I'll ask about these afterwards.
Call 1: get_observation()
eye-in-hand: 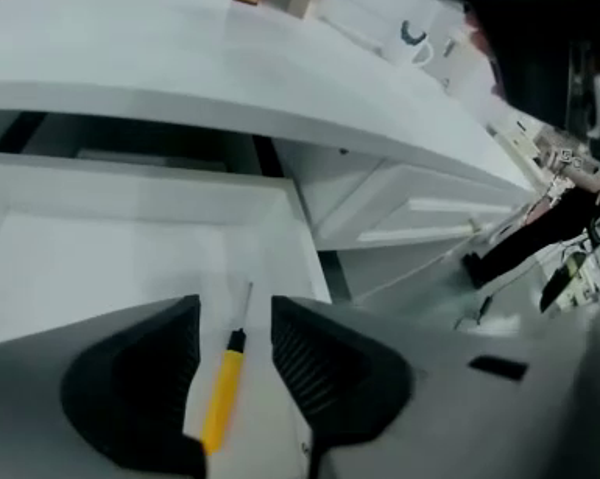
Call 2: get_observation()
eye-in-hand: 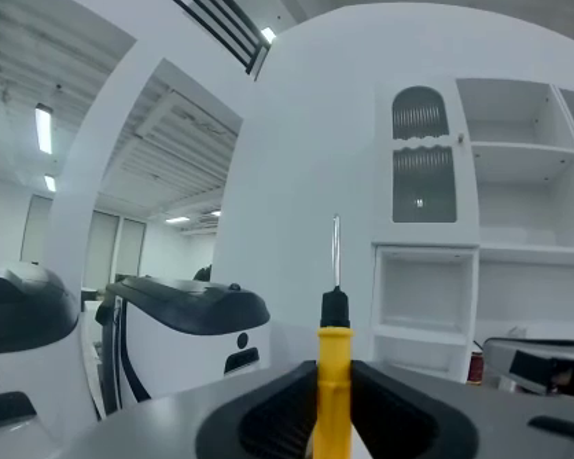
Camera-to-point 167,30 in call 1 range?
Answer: The depth is 4.0 inches.
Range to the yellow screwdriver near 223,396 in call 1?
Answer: Looks like 7.6 inches.
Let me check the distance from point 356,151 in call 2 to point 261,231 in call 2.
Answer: Around 27.1 inches.
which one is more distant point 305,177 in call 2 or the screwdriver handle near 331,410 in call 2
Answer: I'd go with point 305,177 in call 2.
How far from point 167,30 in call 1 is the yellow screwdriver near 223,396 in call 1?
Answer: About 11.8 inches.
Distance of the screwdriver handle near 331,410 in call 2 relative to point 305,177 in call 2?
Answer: Roughly 44.7 inches in a straight line.
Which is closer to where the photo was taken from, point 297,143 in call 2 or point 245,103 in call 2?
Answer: Pretty sure it's point 297,143 in call 2.
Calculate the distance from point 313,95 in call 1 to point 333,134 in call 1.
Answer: approx 1.2 inches
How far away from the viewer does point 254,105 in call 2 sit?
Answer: I'd estimate 68.9 inches.
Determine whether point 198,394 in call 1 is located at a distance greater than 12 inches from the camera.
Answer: nope
